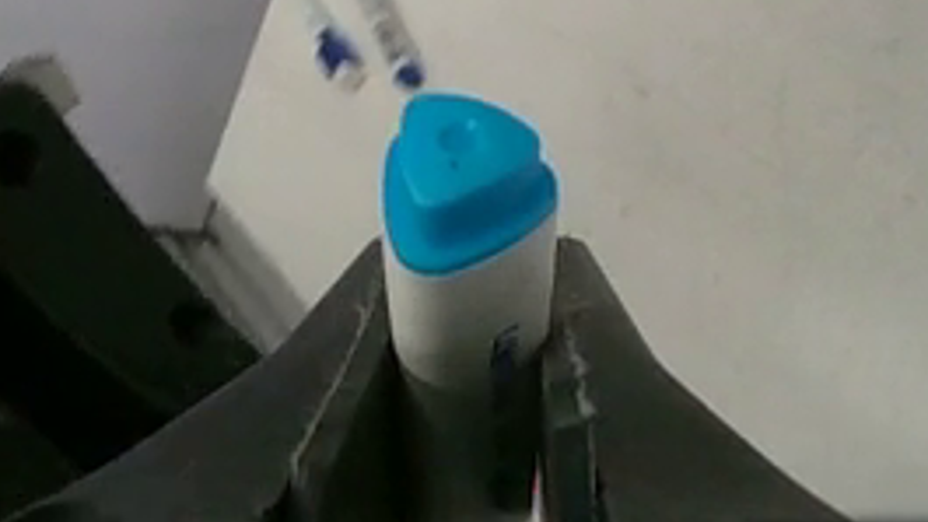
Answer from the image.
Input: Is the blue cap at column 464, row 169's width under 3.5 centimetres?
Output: yes
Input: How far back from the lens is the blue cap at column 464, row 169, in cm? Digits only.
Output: 10.9
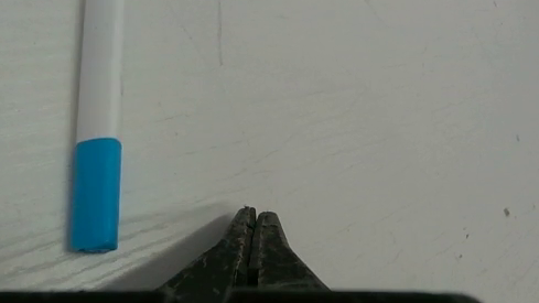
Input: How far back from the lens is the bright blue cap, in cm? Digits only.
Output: 12.2
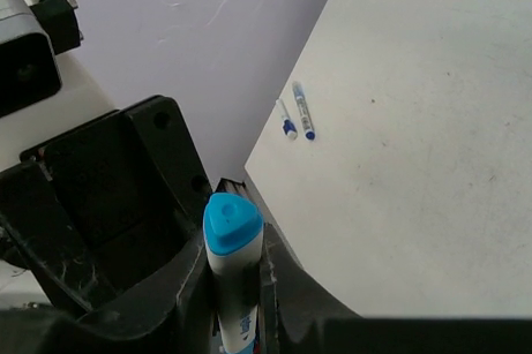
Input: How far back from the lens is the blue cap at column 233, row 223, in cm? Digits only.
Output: 10.5
